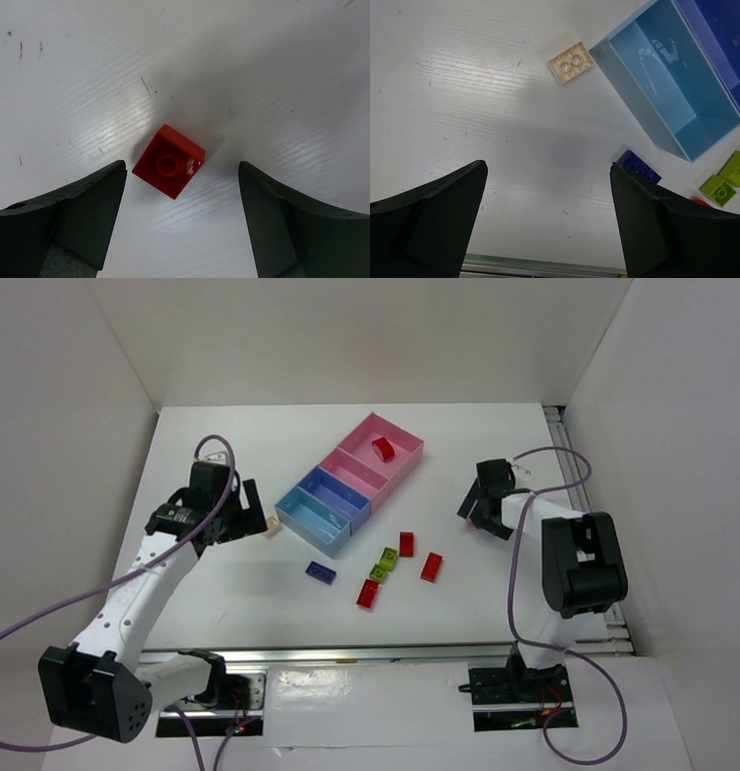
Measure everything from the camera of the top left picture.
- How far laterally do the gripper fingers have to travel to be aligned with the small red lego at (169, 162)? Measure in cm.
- 0.7 cm to the left
